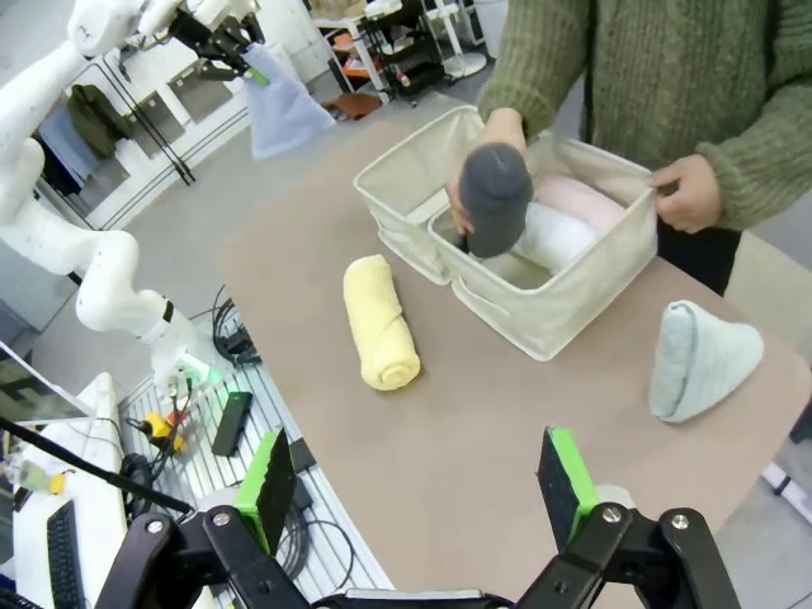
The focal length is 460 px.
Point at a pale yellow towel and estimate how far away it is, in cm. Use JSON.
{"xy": [390, 362], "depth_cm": 62.6}
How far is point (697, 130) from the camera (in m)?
0.521
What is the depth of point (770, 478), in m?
1.054
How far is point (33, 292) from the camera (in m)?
3.253
